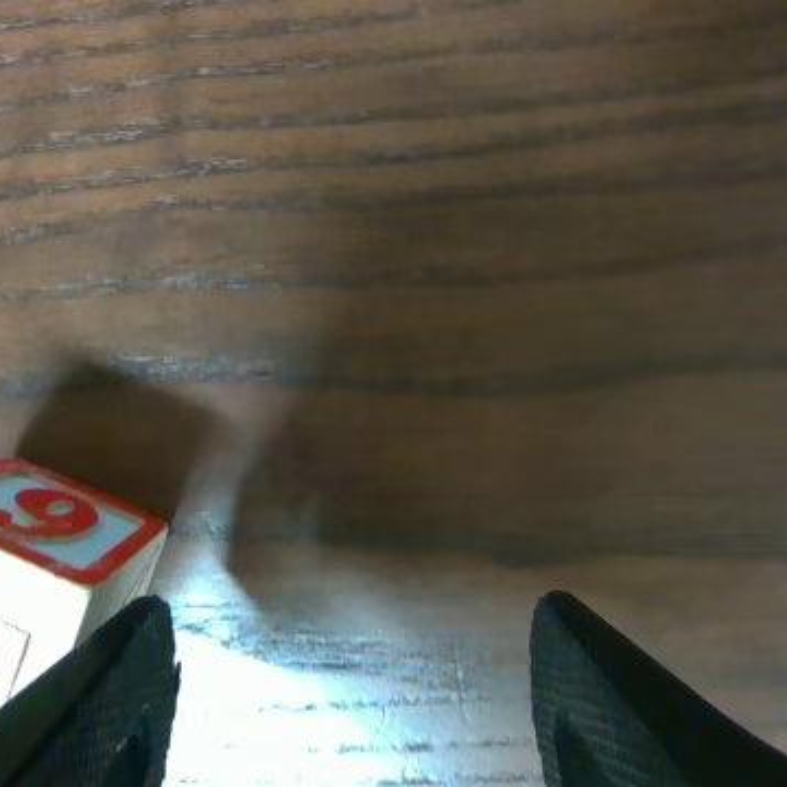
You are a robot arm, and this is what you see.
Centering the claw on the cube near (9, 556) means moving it 4.2 cm to the left and 1.5 cm up.
